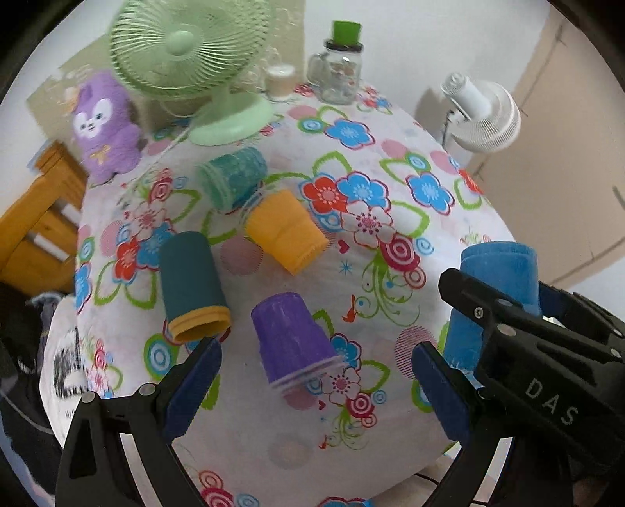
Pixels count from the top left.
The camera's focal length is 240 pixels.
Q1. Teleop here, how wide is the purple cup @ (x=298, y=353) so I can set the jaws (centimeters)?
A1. roughly 5.6 cm

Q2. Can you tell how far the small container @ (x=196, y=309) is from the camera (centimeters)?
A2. That's 19.6 cm.

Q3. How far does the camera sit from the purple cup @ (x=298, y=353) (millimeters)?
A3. 178 mm, roughly.

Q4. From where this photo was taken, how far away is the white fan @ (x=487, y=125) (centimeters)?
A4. The depth is 48.4 cm.

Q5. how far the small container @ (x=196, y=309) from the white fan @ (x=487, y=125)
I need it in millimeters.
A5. Roughly 842 mm in a straight line.

